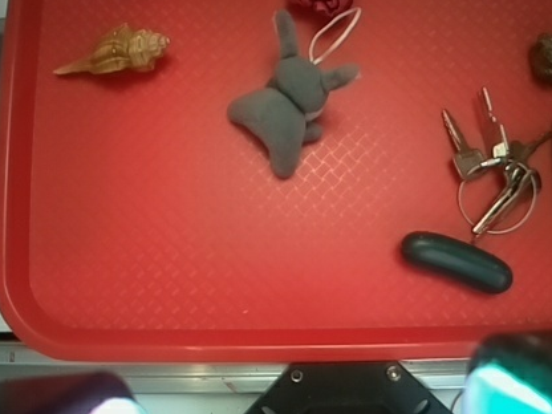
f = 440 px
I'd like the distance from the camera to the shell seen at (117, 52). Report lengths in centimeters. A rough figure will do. 29 centimeters.
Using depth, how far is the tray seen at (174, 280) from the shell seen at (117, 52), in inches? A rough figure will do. 6 inches.
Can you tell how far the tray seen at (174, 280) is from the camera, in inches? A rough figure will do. 11 inches.
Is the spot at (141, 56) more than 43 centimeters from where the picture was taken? No.
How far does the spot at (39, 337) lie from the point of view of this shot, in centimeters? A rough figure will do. 27 centimeters.
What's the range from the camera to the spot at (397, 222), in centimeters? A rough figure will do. 28 centimeters.
